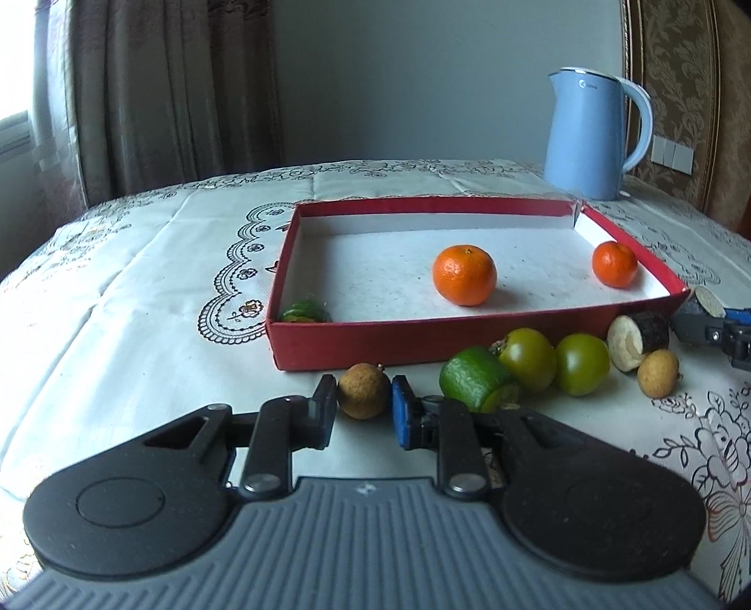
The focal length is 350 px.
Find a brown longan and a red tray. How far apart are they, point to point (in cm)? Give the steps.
Brown longan: pixel (363, 391), depth ~ 14.5 cm
Red tray: pixel (470, 336), depth ~ 17.9 cm
Gap in the image plane ~ 5.9 cm
Depth gap = 17.9 - 14.5 = 3.4 cm
Straight-line distance = sqrt(gap in the image plane**2 + depth gap**2) = sqrt(5.9**2 + 3.4**2) = 6.8 cm
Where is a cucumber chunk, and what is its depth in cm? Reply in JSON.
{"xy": [477, 384], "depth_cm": 14.3}
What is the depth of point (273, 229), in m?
0.367
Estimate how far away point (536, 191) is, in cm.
48.8
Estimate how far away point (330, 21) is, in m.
0.964
